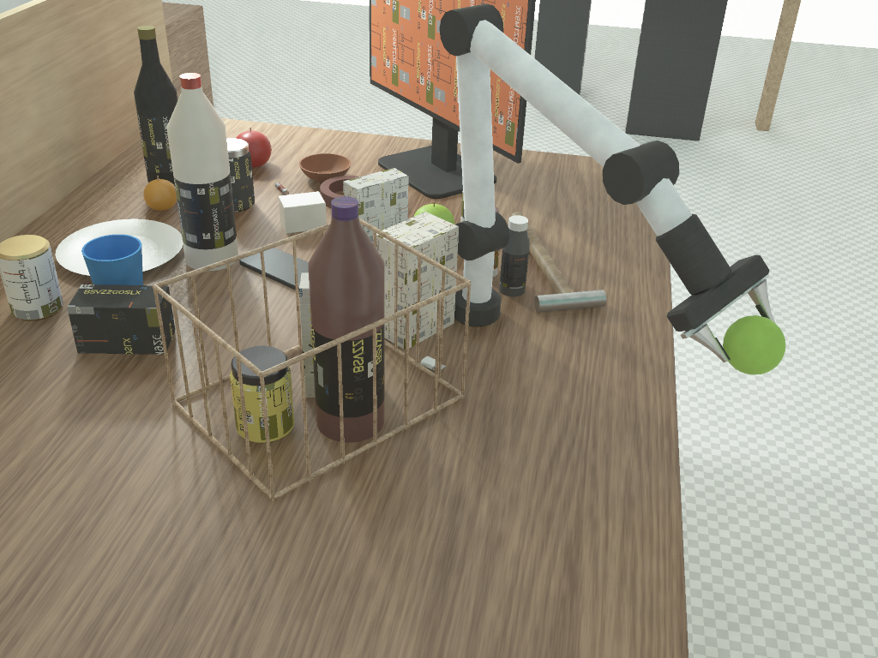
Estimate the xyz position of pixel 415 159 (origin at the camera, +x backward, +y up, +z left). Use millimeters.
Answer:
(-1867, 355, 49)

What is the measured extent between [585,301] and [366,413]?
1.491 ft

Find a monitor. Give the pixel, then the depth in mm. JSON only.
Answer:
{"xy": [433, 85], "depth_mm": 1747}

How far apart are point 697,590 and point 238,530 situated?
116.7 cm

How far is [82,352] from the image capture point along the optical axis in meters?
1.263

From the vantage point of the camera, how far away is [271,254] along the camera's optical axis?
1.506 m

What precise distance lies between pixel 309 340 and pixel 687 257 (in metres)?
0.478

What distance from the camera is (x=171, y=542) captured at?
38.35 inches

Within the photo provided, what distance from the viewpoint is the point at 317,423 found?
114.1cm

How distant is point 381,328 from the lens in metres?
1.062

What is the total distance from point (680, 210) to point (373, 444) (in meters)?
0.462

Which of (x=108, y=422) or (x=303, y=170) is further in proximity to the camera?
(x=303, y=170)

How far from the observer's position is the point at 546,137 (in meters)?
3.929

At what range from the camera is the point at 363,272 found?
1001mm

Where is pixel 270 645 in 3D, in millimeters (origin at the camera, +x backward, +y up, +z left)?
(-868, -308, 164)

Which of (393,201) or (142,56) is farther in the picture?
(142,56)

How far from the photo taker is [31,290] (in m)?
1.299

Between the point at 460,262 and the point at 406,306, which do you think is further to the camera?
the point at 460,262
